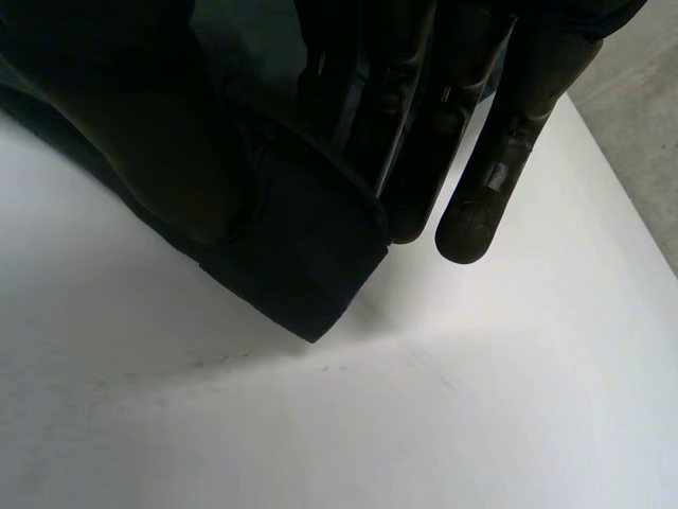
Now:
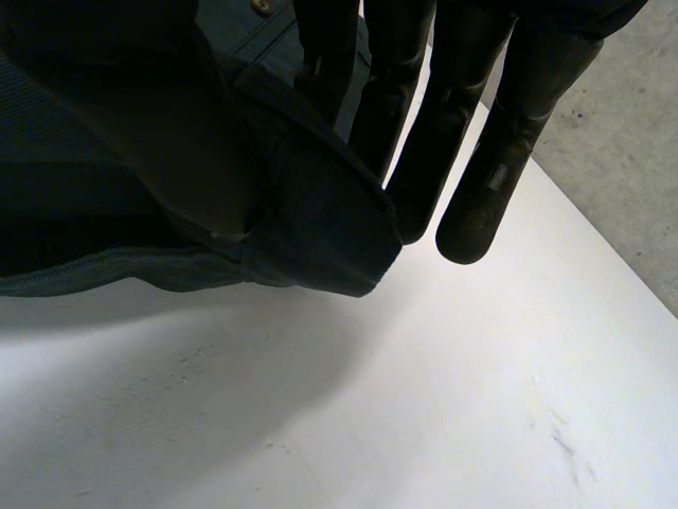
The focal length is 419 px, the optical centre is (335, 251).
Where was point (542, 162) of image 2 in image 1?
[670, 256]
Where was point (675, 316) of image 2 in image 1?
out of view
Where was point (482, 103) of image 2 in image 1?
[612, 170]
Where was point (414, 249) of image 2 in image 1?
[526, 309]
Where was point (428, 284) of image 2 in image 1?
[537, 360]
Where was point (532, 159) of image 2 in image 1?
[658, 248]
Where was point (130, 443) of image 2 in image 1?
[68, 480]
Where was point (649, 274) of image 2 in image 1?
out of view
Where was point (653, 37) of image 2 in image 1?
out of view
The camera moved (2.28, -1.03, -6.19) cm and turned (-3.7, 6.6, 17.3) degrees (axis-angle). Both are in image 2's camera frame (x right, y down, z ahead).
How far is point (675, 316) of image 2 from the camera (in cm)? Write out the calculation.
Same point in image 1: out of view, so can't triangulate
Depth by eye ≈ 52.7 cm
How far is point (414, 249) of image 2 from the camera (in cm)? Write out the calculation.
Same point in image 1: (526, 309)
Lens distortion: small
With the camera's turn undone = (526, 309) rotated by (3.7, -6.6, -17.3) degrees = (475, 231)
Parallax in x = 475 - 414 = 61 px
Pixels from centre = 475 - 335 = 140 px
Depth = (focal length · move right - pixels from centre · move ahead) / parallax = (419 · 2.28 - 140 · (-6.19)) / 61 = (955.32 - (-866.6)) / 61 = 1821.92 / 61 = 29.9 cm
